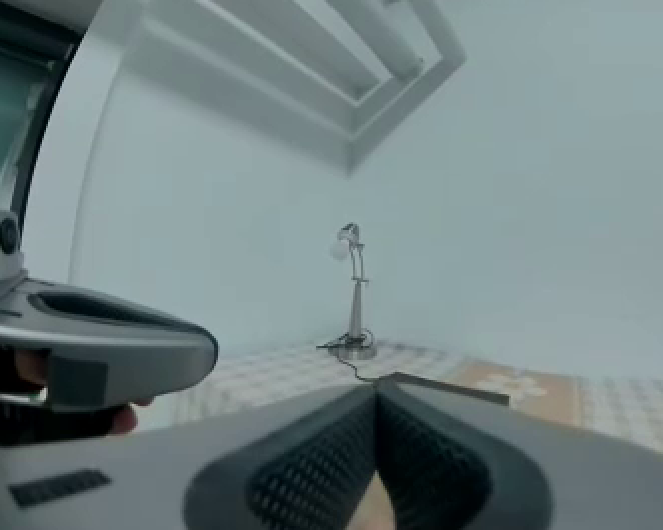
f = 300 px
> How far into the scene is pixel (323, 137), counting from the camera? Report lengths in centimetres.
~117.4cm
> Distance of pixel (643, 363) from the lens? Report lengths in centimetres.
~54.9cm
> Find the distance between pixel (281, 85) and the camera. Report lengths in centimetres.
~100.9cm
> So which is further, pixel (365, 129) or pixel (449, 57)?
pixel (365, 129)
> Camera-to-pixel (345, 11) range? Report lengths in centimetres.
~80.0cm
> I want to know how far pixel (99, 197) is from the camera. Report lengths in centimetres.
~64.6cm
> Distance between pixel (365, 129) and pixel (643, 363) please
Report lengths in centimetres.
~132.5cm
